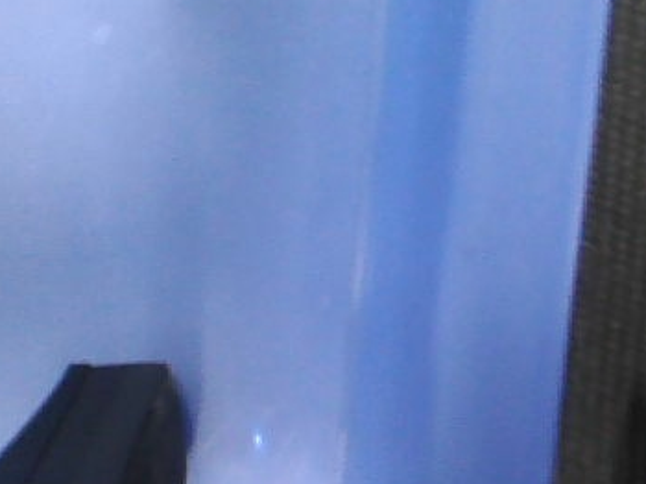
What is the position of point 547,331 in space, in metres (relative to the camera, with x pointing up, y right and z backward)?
(-0.010, 0.024, -0.098)

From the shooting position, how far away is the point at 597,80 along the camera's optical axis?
9.1 cm

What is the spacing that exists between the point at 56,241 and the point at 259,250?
0.092 ft

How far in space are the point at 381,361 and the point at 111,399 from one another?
3.4 cm

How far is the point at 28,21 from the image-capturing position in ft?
0.42

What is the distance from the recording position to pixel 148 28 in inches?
5.00

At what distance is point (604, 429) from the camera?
0.443ft

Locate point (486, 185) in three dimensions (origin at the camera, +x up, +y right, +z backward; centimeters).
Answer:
(0.6, 1.7, -9.5)

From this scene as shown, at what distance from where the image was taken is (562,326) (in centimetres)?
10.0

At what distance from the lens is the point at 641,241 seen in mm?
126

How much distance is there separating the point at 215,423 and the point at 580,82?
7.6cm

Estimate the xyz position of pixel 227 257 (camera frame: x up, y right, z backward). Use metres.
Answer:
(-0.002, -0.013, -0.123)

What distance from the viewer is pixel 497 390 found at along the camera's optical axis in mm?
101

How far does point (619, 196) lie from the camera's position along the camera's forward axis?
126 millimetres

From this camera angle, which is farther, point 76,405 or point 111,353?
point 111,353

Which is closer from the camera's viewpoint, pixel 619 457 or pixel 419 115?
pixel 419 115

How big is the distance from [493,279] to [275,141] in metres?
0.04

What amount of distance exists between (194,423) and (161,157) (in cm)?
3.8

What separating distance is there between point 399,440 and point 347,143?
3.9 cm

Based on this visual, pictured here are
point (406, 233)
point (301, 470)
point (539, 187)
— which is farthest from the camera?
point (301, 470)

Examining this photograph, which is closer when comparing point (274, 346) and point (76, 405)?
point (76, 405)

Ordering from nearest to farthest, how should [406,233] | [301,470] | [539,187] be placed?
[539,187], [406,233], [301,470]

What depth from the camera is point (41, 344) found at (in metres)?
0.14
